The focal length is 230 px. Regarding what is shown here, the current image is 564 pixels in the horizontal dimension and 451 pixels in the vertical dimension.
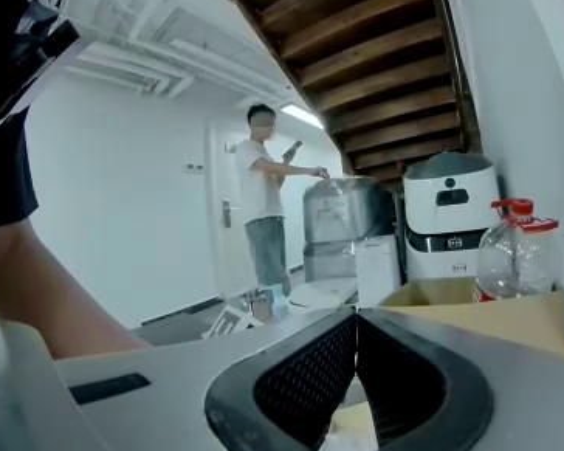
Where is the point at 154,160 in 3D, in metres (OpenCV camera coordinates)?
(-1.260, -0.583, 2.236)

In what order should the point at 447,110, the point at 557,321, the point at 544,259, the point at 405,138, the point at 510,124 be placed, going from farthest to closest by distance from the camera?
the point at 405,138
the point at 447,110
the point at 510,124
the point at 544,259
the point at 557,321

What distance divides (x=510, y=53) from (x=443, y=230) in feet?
2.666

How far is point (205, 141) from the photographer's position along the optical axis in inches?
101.10

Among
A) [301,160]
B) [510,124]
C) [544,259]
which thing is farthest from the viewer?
[301,160]

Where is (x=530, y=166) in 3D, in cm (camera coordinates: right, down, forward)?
(82.9, -18.2, 48.8)

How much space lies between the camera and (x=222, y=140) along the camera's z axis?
269.3 cm

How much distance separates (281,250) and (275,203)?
29.4cm

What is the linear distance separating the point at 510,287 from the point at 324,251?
3.650ft

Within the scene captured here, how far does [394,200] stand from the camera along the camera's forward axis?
77.07 inches

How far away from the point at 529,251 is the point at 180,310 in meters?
2.703

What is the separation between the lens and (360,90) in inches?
61.76

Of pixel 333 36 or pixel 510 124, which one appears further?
pixel 333 36

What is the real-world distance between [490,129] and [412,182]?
744 mm

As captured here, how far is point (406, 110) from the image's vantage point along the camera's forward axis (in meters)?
1.538

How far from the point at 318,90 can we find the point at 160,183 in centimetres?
170.9

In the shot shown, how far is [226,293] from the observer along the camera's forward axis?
2717 millimetres

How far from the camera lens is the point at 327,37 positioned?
1.278 meters

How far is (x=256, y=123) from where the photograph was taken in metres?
1.496

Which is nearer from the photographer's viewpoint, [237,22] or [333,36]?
[333,36]

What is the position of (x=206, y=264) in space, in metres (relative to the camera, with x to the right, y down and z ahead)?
(-0.801, 0.411, 2.596)

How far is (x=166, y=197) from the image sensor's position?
7.650 feet

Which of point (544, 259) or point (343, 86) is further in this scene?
point (343, 86)
